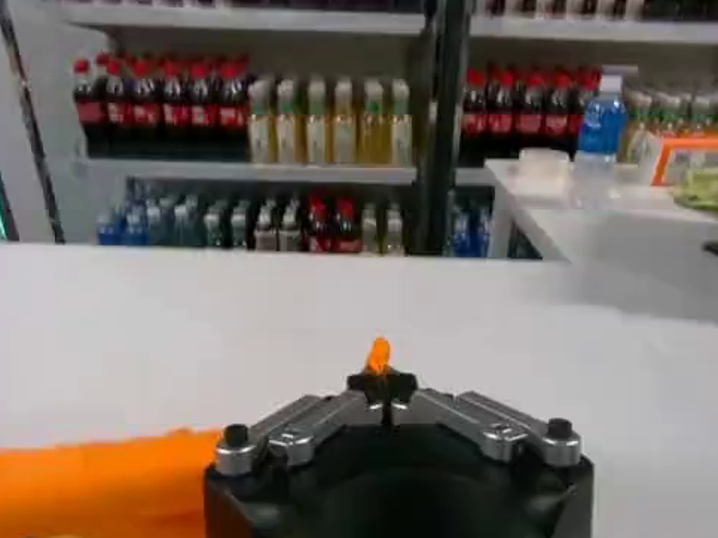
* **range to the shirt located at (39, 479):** 225 mm.
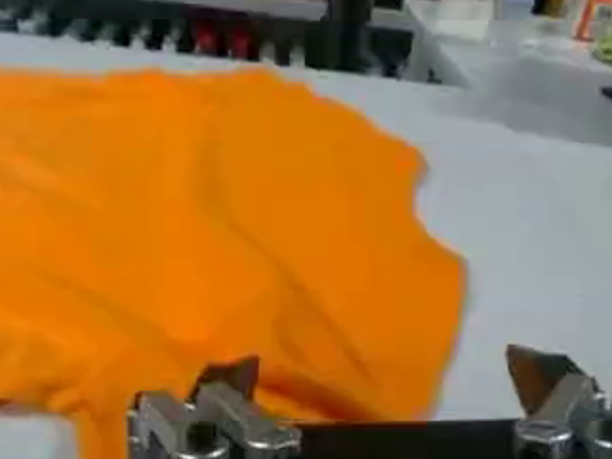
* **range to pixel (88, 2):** 1576 mm.
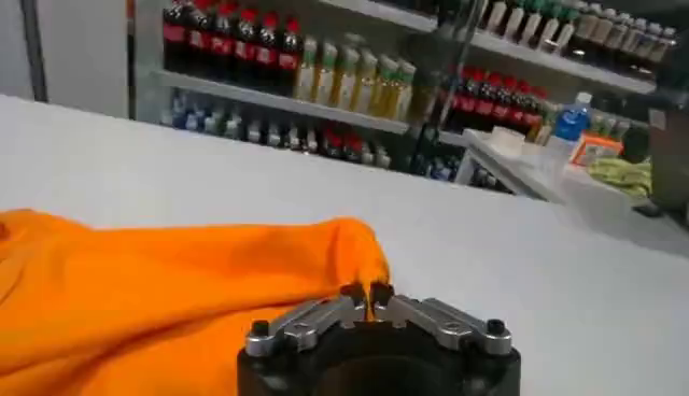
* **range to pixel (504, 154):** 1005 mm.
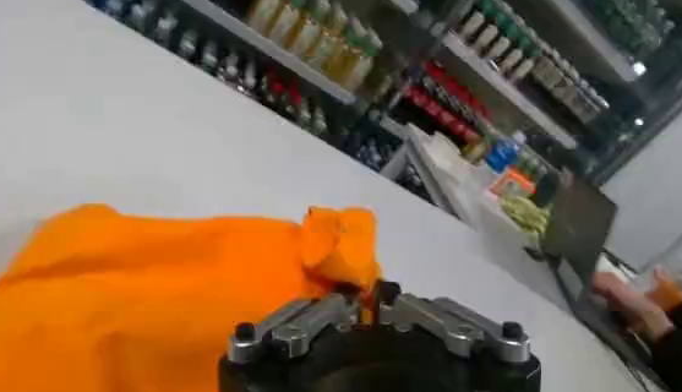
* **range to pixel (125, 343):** 219 mm.
